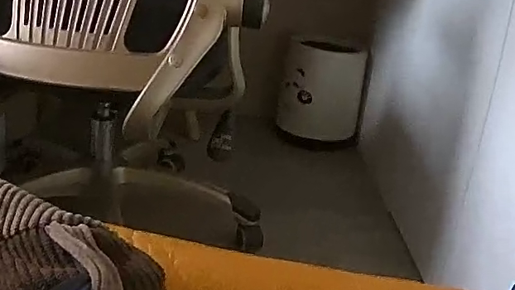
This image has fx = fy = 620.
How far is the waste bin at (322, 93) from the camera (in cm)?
168.5
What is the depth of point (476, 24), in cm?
105.8
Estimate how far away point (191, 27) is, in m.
0.814
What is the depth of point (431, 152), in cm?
121.3
